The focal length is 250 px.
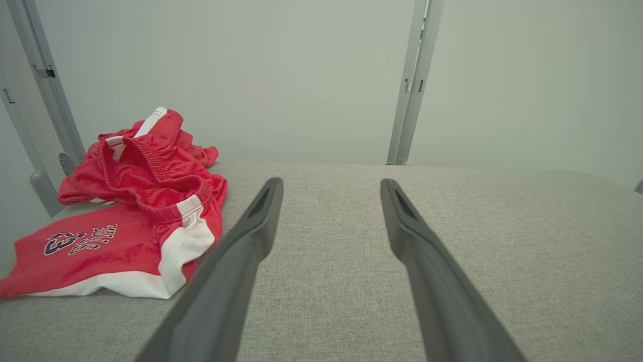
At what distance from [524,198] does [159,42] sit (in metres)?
0.867

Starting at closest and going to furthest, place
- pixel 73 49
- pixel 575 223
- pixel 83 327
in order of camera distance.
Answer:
pixel 83 327 < pixel 575 223 < pixel 73 49

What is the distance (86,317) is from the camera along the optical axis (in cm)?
19.6

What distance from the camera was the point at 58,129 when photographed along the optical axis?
0.681 metres

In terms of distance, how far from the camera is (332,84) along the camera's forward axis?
68.9 cm

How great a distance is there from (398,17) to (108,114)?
0.849 metres

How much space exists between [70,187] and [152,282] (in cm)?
24.8

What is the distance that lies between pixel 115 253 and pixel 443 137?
2.721 feet

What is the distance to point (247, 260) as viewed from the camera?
0.072 metres

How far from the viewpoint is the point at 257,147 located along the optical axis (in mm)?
764

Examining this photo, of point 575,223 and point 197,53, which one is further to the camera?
point 197,53

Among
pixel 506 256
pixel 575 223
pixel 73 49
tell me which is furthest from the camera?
pixel 73 49

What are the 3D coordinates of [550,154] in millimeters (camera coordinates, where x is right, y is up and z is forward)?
(789, 64, 817)

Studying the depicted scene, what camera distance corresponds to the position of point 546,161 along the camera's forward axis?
0.828 metres

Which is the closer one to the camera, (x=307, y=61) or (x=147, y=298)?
(x=147, y=298)

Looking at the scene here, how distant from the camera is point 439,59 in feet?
2.218

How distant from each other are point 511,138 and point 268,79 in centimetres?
79.0

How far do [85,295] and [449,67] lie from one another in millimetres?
852

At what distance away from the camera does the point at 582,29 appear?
0.644 meters

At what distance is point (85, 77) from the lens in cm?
64.6

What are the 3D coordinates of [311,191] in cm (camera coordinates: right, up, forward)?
(-1.4, -2.8, 37.5)

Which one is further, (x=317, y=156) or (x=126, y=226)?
(x=317, y=156)

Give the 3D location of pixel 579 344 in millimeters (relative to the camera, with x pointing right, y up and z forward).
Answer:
(221, -146, 193)
